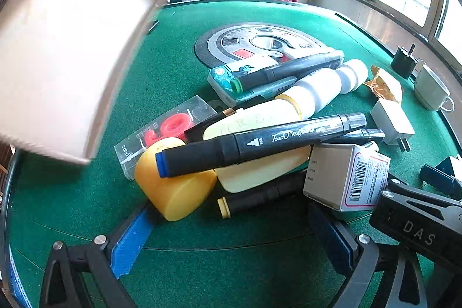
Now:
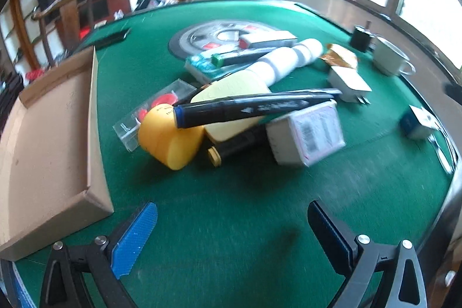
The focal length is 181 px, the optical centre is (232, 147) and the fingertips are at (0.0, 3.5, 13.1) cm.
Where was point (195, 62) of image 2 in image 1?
[218, 77]
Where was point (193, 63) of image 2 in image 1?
[215, 78]
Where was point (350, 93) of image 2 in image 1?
[393, 135]
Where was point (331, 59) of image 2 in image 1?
[376, 88]
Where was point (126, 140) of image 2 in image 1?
[126, 167]
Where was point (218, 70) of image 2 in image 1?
[242, 92]
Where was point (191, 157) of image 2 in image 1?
[198, 204]
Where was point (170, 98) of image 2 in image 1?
[184, 120]
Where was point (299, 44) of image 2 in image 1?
[345, 66]
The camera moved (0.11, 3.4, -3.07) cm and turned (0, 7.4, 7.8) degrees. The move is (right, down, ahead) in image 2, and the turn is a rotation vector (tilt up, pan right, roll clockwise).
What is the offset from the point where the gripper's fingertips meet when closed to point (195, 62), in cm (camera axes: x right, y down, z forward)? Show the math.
Same point in image 1: (218, 77)
Lens distortion: too large to triangulate
Depth by eye ≈ 19.3 cm
Right of the camera ≈ -4.4 cm
Down from the camera ≈ -10.0 cm
Offset = (right, down, depth) - fingertips = (-4.4, -10.0, 19.3) - (0.0, 3.5, 13.1) = (-4.4, -13.5, 6.2) cm
Between the fingers? no
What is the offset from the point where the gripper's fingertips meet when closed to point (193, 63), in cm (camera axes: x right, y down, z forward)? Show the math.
Same point in image 1: (215, 78)
Lens distortion: too large to triangulate
Depth by eye ≈ 19.4 cm
Right of the camera ≈ -4.7 cm
Down from the camera ≈ -9.9 cm
Offset = (right, down, depth) - fingertips = (-4.7, -9.9, 19.4) - (0.0, 3.5, 13.1) = (-4.7, -13.4, 6.3) cm
Between the fingers? no
